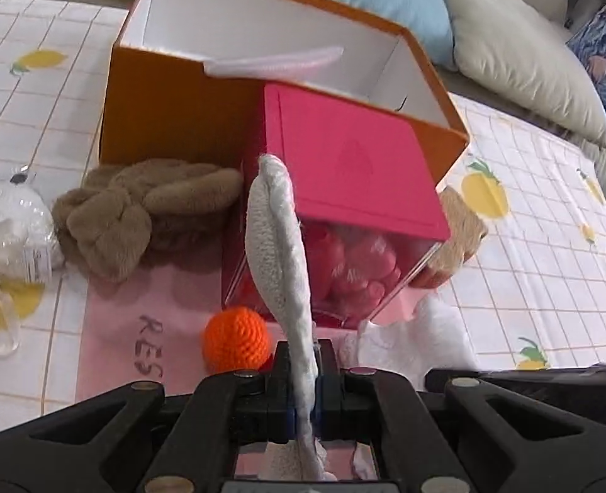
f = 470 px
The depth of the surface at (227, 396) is 0.09 m.
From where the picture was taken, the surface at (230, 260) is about 0.32 m away.
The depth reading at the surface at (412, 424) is 0.08 m.
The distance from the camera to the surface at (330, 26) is 0.49 m.
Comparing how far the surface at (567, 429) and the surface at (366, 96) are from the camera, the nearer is the surface at (567, 429).
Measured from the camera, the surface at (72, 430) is 0.08 m away.
